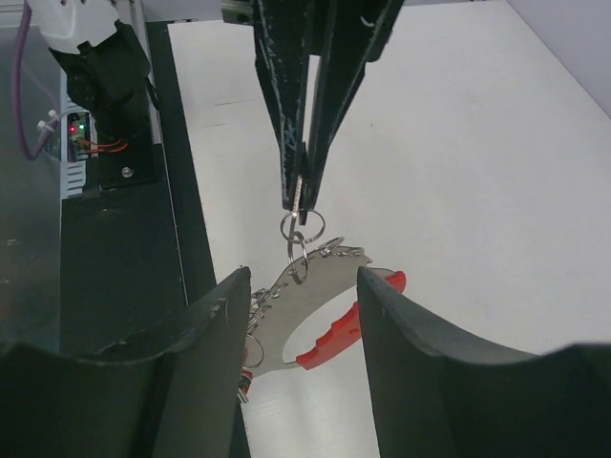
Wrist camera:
Question: What's the straight distance from pixel [191, 126] over to pixel [439, 246]? In cm, please. Answer in a sentence.
Answer: In the real scene, pixel [191, 126] and pixel [439, 246] are separated by 38 cm, point to point.

Question: What's the straight distance from pixel [53, 116] over to pixel [87, 259]? In cm, please. Answer in a sentence.
Answer: In the real scene, pixel [53, 116] and pixel [87, 259] are separated by 24 cm, point to point.

Question: What's the straight distance from pixel [496, 312] over to pixel [140, 134]? In cm, please. Answer in a sentence.
Answer: In the real scene, pixel [496, 312] and pixel [140, 134] are separated by 51 cm, point to point.

Question: Which one's nearer, pixel [191, 126] or pixel [496, 312]? Answer in a sentence.
Answer: Of pixel [191, 126] and pixel [496, 312], the camera is closer to pixel [496, 312].

Question: Between pixel [140, 134] and pixel [104, 287], which is at greater depth? Answer in a sentence.
Answer: Of pixel [140, 134] and pixel [104, 287], the more remote from the camera is pixel [140, 134].

Question: Does pixel [87, 259] appear deeper in the image than pixel [53, 116]?
Answer: No

Question: From the viewpoint of this shot, is pixel [439, 246] under 20 cm away?
Answer: No

